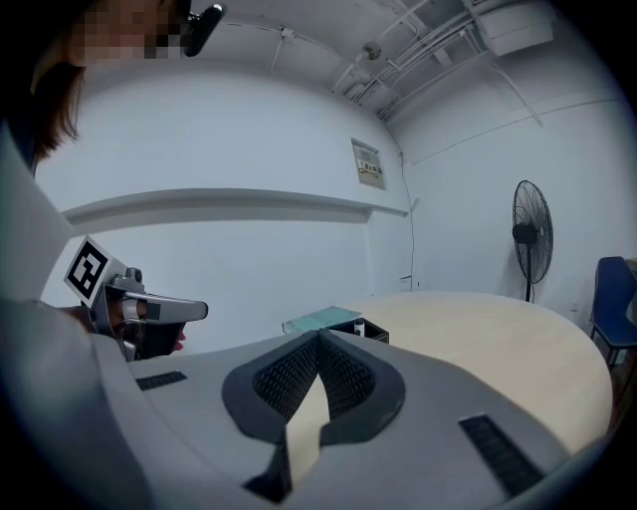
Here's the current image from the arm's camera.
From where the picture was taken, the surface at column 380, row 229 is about 1.448 meters away.
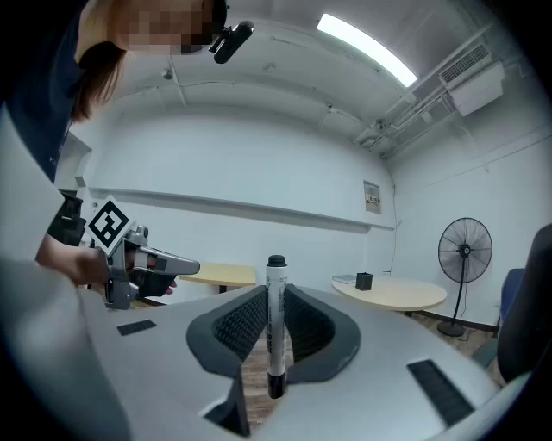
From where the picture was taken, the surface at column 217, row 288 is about 1.334 meters away.
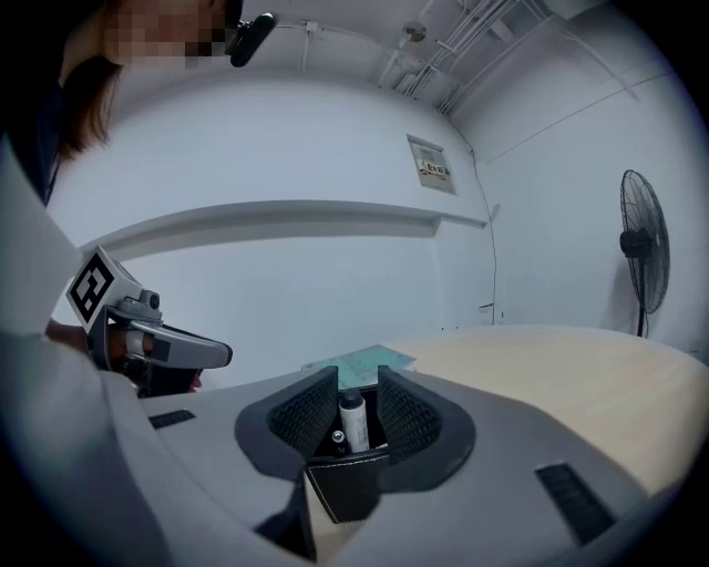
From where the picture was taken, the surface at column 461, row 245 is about 1.222 meters away.
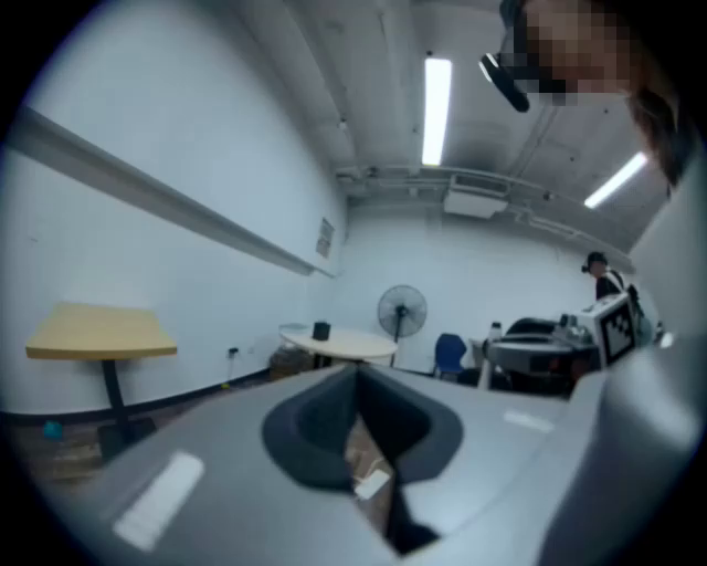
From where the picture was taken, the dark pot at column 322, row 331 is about 1.079 meters away.
